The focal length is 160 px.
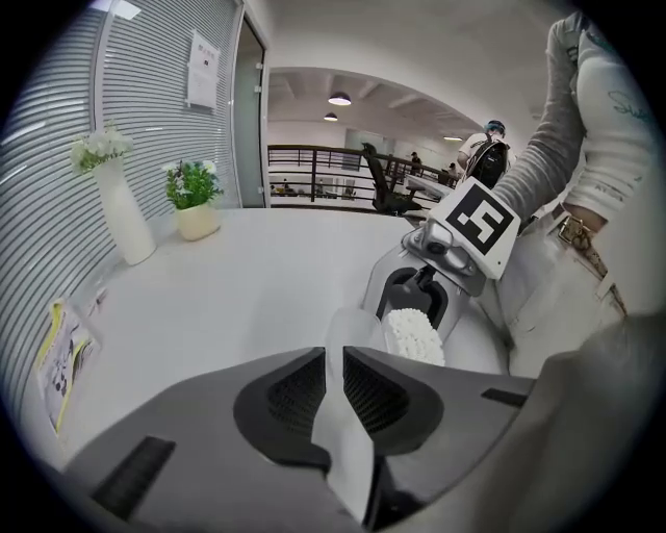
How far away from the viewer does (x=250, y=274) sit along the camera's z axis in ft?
0.800

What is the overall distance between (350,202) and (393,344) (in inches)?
117.01

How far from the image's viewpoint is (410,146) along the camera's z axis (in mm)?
3851

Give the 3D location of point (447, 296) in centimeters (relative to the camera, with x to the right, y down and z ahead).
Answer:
(12.0, 3.1, 14.4)

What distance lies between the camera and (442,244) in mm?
129

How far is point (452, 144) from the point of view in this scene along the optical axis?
3617 mm

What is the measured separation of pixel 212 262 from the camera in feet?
0.835

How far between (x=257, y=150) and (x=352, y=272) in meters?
2.419

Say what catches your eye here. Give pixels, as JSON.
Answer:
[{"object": "translucent lid", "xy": [349, 334]}]

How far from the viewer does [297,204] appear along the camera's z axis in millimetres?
2488

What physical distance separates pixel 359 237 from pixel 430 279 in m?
0.231

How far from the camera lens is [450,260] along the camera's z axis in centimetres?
13.7

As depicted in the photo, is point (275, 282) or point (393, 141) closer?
point (275, 282)

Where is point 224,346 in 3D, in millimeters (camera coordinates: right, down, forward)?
(-131, 94, 151)

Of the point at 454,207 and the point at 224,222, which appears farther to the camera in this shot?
the point at 224,222

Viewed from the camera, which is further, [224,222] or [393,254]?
[224,222]

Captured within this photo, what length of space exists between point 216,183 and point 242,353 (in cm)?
36.5

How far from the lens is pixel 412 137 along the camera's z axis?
3.676 metres
